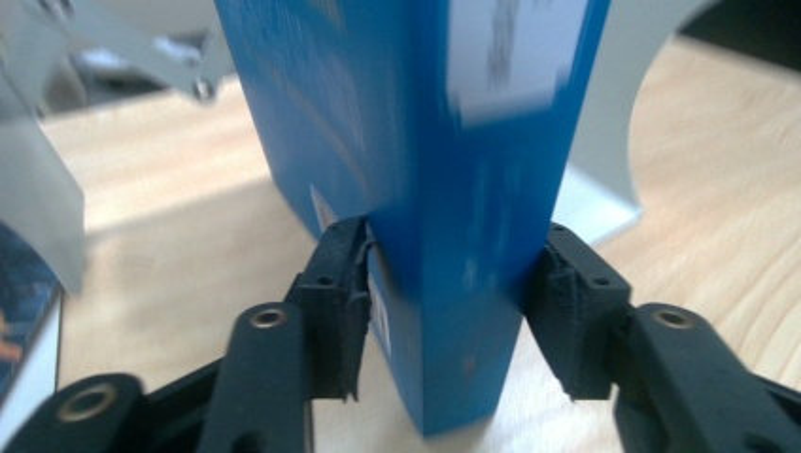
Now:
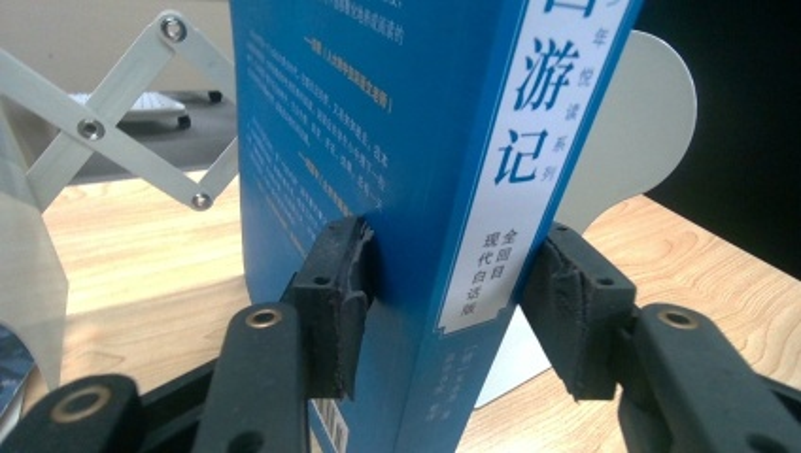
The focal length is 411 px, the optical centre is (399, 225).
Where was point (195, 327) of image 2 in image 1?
[224, 228]
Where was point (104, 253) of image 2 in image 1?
[123, 171]
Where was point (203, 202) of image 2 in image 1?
[205, 91]
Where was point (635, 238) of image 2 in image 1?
[706, 92]
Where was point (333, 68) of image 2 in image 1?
out of view
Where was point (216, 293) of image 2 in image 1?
[246, 193]
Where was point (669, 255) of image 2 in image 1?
[751, 105]
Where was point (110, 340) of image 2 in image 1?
[140, 249]
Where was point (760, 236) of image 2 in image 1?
out of view
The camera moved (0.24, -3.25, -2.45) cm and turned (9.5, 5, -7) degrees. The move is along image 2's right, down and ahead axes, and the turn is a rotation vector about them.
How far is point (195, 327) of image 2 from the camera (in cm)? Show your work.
Match in image 1: (224, 228)
Lens distortion: small
Corrected for the turn = (224, 228) rotated by (-9.5, -5, 7) degrees = (174, 273)
Shift in y = 273 - 327 = -54 px
Pixels from centre = 273 - 225 = 48 px
Depth = (focal length * move down - pixels from centre * move ahead) / shift = (411 * (-3.25) - 48 * (-2.45)) / (-54) = (-1335.75 - (-117.6)) / (-54) = -1218.15 / (-54) = 22.6 cm
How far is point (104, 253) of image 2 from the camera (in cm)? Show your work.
Match in image 1: (123, 171)
Lens distortion: small
Corrected for the turn = (123, 171) rotated by (-9.5, -5, 7) degrees = (78, 201)
Shift in y = 201 - 253 = -52 px
Pixels from centre = 201 - 225 = -24 px
Depth = (focal length * move down - pixels from centre * move ahead) / shift = (411 * (-3.25) - (-24) * (-2.45)) / (-52) = (-1335.75 - 58.8) / (-52) = -1394.55 / (-52) = 26.8 cm
